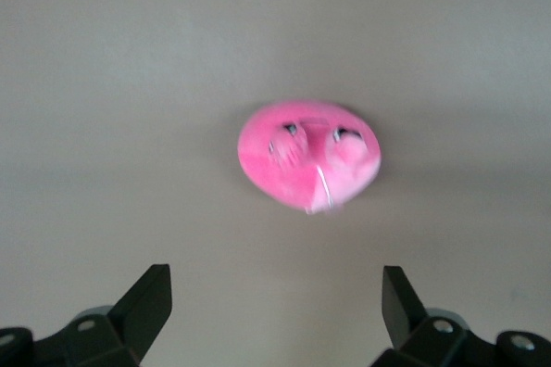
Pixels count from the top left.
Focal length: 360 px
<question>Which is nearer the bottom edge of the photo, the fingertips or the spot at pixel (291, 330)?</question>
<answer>The spot at pixel (291, 330) is nearer the bottom of the photo than the fingertips.</answer>
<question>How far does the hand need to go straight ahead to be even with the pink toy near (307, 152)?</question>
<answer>25.3 centimetres forward.</answer>
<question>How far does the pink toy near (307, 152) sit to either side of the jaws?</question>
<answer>Maybe 2.0 centimetres right.</answer>
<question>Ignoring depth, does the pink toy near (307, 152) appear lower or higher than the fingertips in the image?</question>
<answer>In the image, the pink toy near (307, 152) appears higher than the fingertips.</answer>
